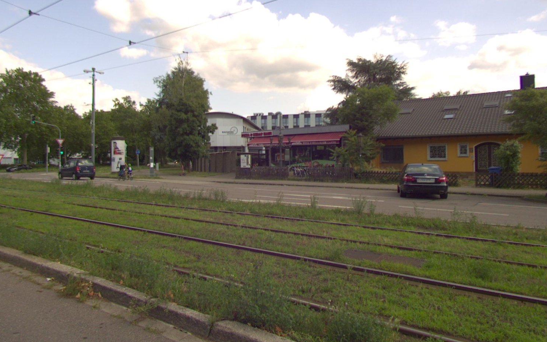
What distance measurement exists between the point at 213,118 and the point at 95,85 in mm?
27709

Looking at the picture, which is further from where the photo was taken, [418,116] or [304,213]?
[418,116]

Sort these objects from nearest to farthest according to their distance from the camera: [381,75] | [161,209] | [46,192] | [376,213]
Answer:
[376,213], [161,209], [46,192], [381,75]

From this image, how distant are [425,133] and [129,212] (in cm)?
2425

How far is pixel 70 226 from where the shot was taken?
854 centimetres

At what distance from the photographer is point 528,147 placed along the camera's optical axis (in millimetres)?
25724

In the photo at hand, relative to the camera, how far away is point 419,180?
1451 cm

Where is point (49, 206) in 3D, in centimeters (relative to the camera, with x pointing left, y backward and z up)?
(716, -1174, -110)

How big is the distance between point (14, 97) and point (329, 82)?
55.8 meters

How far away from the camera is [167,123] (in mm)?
44158

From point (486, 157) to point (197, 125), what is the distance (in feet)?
83.3

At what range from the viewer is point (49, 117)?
68864mm

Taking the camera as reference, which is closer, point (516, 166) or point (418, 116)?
point (516, 166)

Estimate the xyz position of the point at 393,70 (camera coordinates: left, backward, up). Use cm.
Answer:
(-1827, -5576, 1486)

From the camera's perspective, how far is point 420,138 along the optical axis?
28.8m

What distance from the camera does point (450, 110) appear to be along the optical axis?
106 ft

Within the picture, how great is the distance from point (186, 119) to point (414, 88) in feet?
133

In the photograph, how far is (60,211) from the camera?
37.4 ft

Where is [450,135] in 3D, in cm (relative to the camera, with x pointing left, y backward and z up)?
(-1307, -2742, 259)

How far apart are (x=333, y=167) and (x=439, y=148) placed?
8.26 m

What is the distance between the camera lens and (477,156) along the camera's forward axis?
27.6 m

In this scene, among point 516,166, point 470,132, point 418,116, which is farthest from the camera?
point 418,116

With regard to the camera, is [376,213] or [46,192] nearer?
[376,213]
